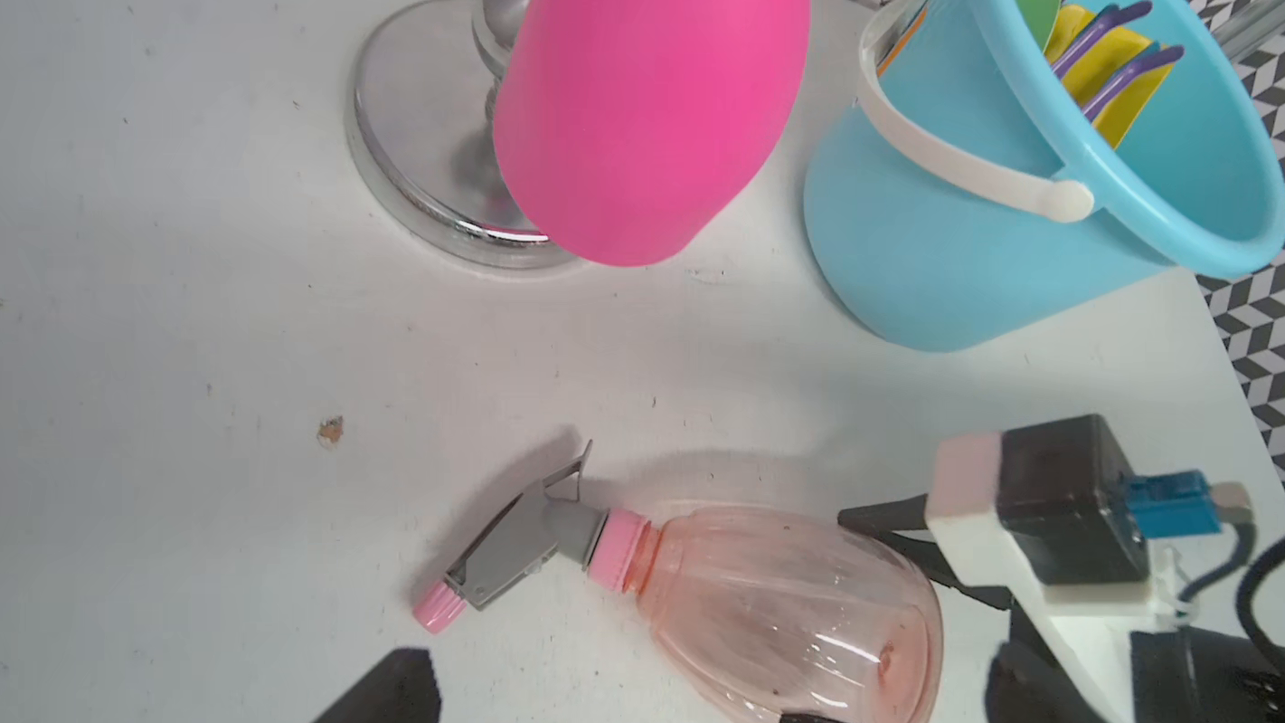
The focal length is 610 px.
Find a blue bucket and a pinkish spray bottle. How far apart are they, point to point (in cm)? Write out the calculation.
Blue bucket: at (978, 211), depth ~ 28.8 cm
Pinkish spray bottle: at (791, 613), depth ~ 24.1 cm
Offset in the image plane ~ 18.5 cm
Depth offset = 28.8 - 24.1 = 4.7 cm
Total distance = sqrt(offset in the image plane**2 + depth offset**2) = sqrt(18.5**2 + 4.7**2) = 19.1 cm
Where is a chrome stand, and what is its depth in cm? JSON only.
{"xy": [436, 56], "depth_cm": 31.7}
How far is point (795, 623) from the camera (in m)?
0.240
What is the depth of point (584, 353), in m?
0.314
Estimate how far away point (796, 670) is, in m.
0.234
